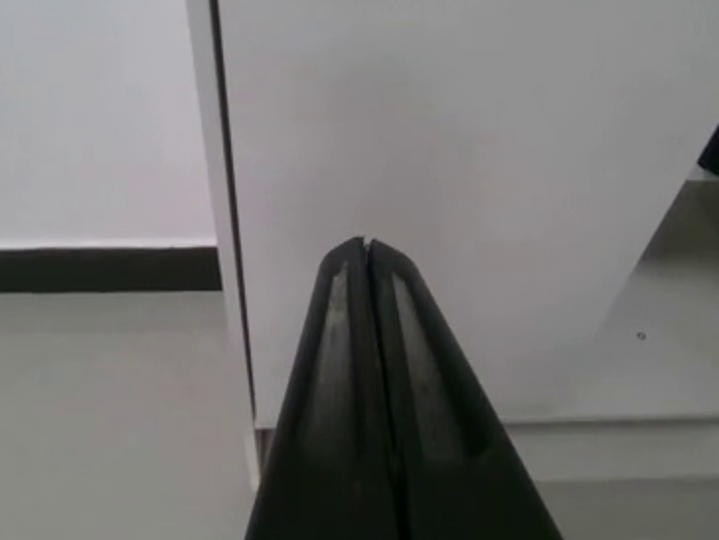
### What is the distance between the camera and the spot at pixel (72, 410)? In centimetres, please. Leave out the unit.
69.3

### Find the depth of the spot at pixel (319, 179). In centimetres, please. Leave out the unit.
35.2

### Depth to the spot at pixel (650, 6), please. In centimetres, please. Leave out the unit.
30.2

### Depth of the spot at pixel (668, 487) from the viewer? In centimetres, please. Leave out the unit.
71.6

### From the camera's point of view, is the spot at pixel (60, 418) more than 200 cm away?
No

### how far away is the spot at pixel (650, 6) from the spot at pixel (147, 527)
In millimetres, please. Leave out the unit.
607

